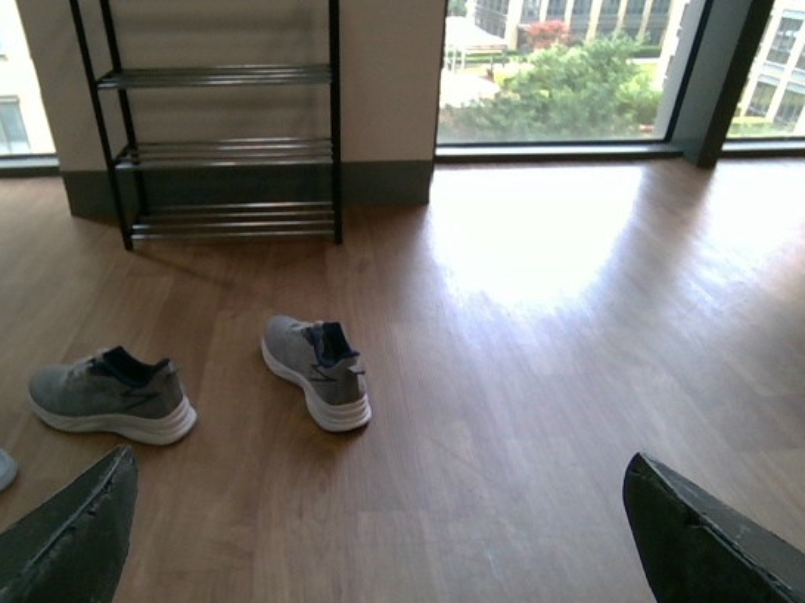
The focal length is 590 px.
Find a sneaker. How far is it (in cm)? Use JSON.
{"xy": [316, 367], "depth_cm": 79.6}
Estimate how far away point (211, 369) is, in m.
0.959
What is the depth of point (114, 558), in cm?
9.0
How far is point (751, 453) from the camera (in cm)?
78.9
